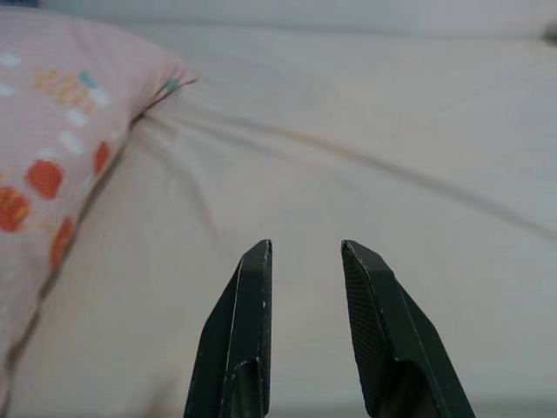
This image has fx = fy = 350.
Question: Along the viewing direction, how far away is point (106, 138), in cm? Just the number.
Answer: 36.3

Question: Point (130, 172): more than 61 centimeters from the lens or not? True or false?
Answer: false

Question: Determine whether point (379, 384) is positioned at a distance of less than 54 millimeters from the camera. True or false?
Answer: false

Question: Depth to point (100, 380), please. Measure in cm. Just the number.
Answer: 24.0

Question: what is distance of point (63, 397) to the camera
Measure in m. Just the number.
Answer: 0.234

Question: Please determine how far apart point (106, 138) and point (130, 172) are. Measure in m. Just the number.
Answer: 0.052

